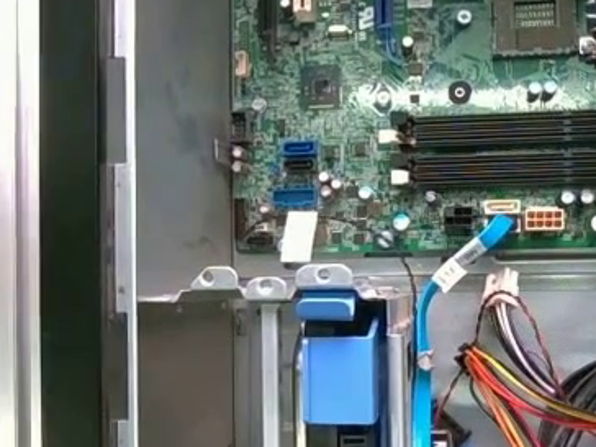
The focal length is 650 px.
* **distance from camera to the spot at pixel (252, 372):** 35.8 centimeters
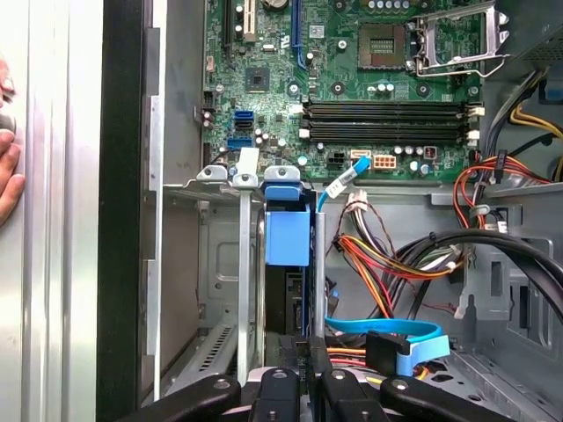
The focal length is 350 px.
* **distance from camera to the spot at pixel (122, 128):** 15.6 centimeters
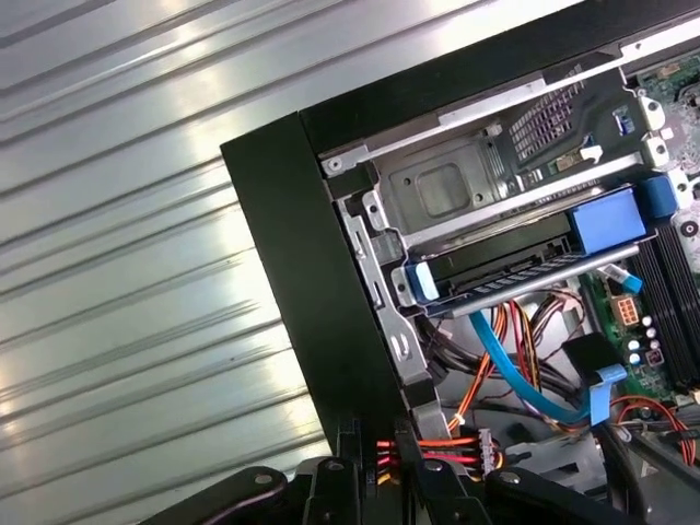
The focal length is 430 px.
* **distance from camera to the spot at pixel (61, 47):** 36.0 centimeters
